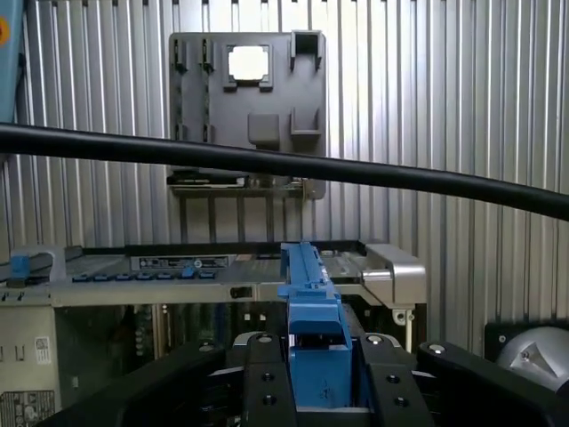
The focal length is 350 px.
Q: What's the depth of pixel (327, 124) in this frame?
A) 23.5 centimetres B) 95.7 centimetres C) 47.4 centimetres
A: C)
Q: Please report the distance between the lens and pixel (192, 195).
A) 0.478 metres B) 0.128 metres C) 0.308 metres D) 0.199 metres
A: A)
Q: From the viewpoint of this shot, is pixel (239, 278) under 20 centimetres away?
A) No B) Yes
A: A)
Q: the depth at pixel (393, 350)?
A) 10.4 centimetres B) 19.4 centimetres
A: A)
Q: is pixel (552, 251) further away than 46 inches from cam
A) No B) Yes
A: A)
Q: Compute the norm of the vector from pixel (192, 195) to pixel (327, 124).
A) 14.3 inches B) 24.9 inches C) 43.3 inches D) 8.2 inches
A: D)
